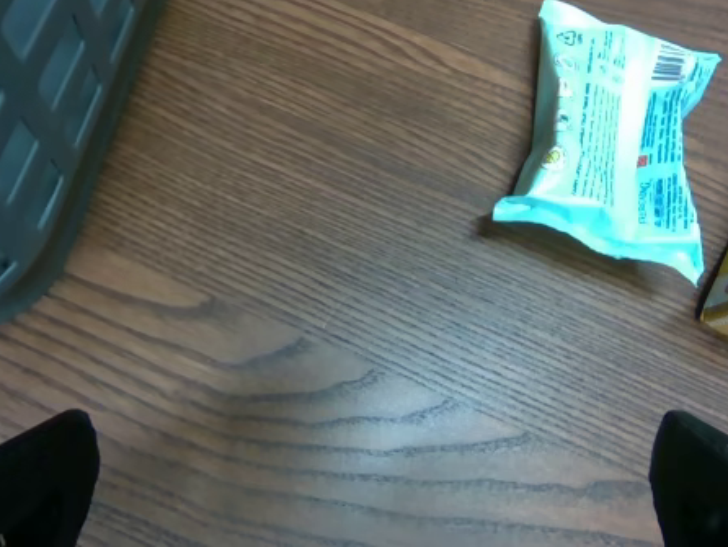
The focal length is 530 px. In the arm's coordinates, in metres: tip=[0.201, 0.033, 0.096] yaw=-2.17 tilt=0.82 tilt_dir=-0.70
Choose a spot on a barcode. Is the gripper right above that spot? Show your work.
Barcode: at (678, 64)
Spot straight below the gripper: (330, 447)
Gap right in the image ≈ 0.151 m
Gap up in the image ≈ 0.165 m
Image right, in the arm's axes = (cos(yaw), sin(yaw)) = (cos(-2.17), sin(-2.17)) = (-0.564, -0.826)
Image up, in the arm's axes = (-sin(yaw), cos(yaw)) = (0.826, -0.564)
Move = gap right × image right + gap up × image up = 0.151 × (-0.564, -0.826) + 0.165 × (0.826, -0.564) = (0.051, -0.218) m
Goal = tip + move = (0.201, 0.033) + (0.051, -0.218) = (0.252, -0.185) m
Length of the move = √(0.051² + (-0.218)²) = 0.224 m
Lined up (within 0.02 m)? 0.224 ≥ 0.02, so no
